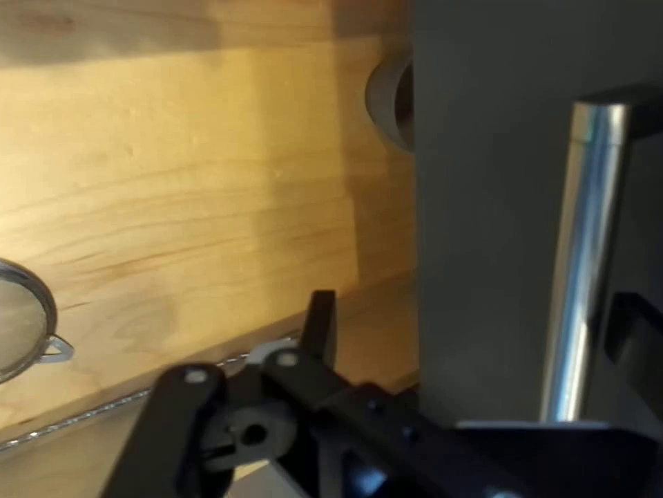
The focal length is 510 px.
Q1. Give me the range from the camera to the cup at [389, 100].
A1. 13 inches

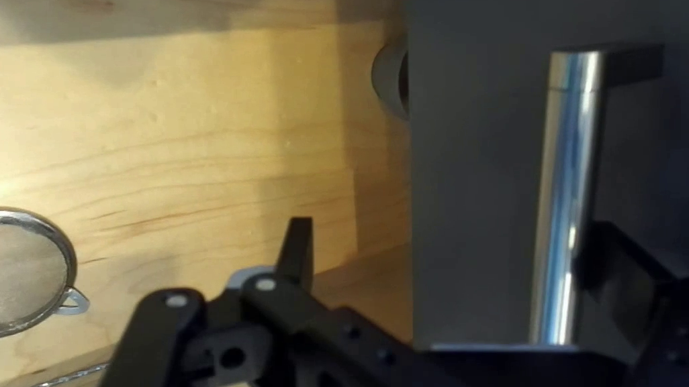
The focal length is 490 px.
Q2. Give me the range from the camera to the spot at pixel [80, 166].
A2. 11 inches

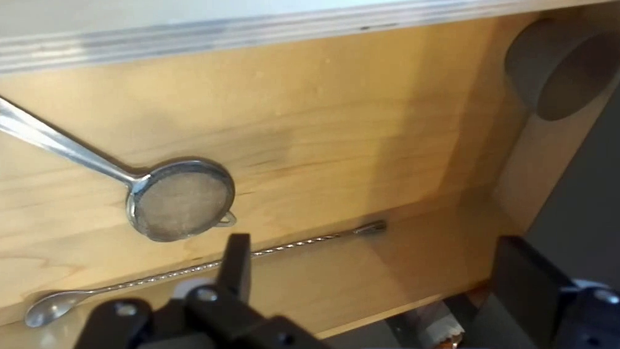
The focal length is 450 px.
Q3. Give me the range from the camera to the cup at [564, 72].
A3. 13 inches

